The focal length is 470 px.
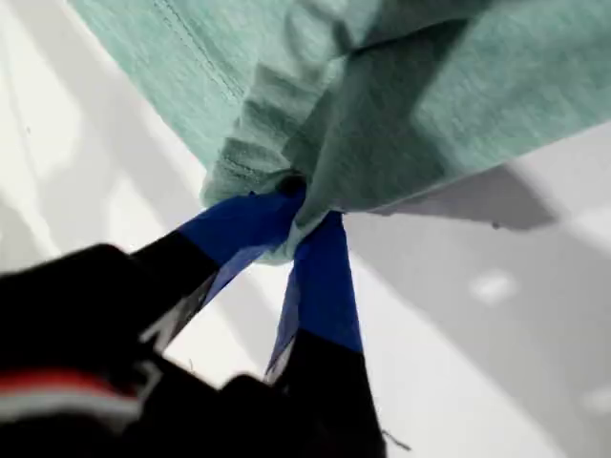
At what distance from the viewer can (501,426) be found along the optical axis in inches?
6.36

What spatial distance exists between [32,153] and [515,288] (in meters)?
0.248

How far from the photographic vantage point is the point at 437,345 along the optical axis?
0.159 meters

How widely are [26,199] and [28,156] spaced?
0.040 meters

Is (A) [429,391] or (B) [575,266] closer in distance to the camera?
(B) [575,266]

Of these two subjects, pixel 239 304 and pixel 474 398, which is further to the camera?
pixel 239 304

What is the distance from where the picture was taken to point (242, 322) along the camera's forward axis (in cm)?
22.6

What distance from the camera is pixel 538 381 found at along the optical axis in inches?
5.60

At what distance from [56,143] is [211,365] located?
14.3cm

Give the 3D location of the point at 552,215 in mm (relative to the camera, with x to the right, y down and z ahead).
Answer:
(62, -4, 118)

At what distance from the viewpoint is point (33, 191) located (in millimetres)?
278

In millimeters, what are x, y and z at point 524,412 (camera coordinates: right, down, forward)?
(72, 59, 153)

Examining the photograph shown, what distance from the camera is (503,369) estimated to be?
148 mm

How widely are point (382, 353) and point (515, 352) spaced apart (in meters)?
0.050

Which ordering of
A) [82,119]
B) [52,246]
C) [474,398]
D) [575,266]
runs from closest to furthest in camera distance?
[575,266], [474,398], [82,119], [52,246]

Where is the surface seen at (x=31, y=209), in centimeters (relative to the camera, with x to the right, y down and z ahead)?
(-16.7, -1.2, 29.2)

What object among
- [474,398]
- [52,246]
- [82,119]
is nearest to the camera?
[474,398]

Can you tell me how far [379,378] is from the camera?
0.186m

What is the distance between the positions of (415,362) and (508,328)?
0.040 meters

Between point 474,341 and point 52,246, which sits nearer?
point 474,341

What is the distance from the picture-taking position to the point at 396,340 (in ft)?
0.555

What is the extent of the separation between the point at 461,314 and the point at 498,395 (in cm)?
3.3

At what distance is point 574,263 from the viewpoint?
4.71 inches
